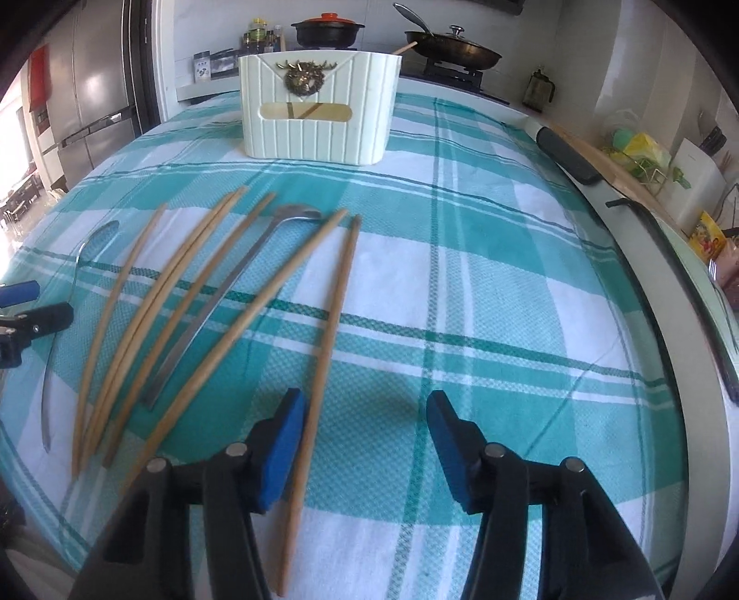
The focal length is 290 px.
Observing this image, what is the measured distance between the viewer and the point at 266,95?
0.203 meters

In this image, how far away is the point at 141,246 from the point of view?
0.560ft

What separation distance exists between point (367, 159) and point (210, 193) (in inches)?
6.30

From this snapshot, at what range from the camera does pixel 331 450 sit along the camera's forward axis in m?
0.113

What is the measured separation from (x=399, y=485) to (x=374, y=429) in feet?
0.093

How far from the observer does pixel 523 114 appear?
494 mm

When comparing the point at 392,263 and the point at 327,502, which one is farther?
the point at 392,263

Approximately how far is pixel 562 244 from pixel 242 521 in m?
0.315

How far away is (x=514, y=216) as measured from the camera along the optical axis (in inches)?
9.61

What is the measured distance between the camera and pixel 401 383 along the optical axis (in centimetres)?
13.5

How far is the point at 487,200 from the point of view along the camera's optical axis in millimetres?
251

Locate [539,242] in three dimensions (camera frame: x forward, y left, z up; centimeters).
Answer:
(22.4, -16.3, 7.3)

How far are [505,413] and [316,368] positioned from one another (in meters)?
0.099

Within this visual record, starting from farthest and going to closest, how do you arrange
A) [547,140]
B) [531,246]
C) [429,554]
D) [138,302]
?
[547,140], [531,246], [138,302], [429,554]

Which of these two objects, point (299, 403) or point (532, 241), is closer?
point (299, 403)

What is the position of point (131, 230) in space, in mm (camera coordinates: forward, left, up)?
(185, 214, 82)

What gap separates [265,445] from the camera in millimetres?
74
